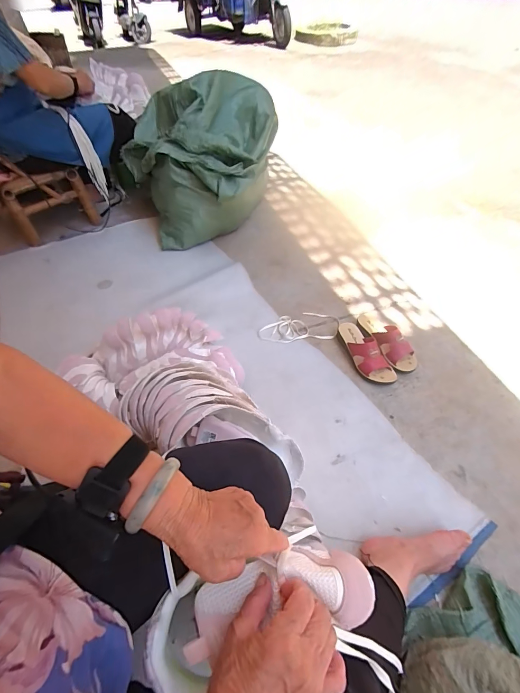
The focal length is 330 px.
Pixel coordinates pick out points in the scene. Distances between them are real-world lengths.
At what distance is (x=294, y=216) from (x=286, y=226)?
0.393ft

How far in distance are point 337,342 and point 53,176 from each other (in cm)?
114.0

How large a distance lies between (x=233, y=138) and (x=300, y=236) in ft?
1.417

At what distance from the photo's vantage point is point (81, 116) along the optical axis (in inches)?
45.01

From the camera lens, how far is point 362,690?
0.306 m

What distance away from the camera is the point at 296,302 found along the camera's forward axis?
107.9cm

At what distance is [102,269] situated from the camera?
3.984 feet

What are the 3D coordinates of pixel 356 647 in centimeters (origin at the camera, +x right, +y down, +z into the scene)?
(10.1, 31.4, 34.0)

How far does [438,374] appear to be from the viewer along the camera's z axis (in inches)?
36.14

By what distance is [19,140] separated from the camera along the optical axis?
3.337 ft

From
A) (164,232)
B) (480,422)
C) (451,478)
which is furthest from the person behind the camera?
(164,232)

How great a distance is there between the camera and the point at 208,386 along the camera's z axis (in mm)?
573

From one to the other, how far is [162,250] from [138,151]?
369 mm

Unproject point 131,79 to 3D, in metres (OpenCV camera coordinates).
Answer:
(-0.553, -1.154, 1.411)

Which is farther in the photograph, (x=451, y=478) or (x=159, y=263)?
(x=159, y=263)

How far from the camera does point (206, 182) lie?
1.069 metres

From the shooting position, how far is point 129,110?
1278mm

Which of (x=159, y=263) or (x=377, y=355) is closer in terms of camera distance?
(x=377, y=355)

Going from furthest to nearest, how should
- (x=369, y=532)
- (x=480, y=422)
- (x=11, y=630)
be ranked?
1. (x=480, y=422)
2. (x=369, y=532)
3. (x=11, y=630)

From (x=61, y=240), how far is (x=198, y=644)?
1.404 metres

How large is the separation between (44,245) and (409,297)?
1370mm

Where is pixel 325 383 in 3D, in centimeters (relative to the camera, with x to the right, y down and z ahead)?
(17.4, 9.8, 87.0)

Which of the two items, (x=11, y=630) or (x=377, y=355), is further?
(x=377, y=355)
